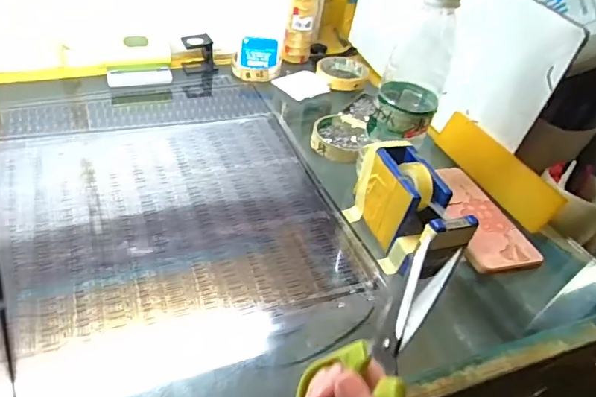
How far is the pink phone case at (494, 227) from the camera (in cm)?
50.6
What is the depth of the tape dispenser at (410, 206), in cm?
44.7
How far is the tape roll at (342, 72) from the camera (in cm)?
74.7
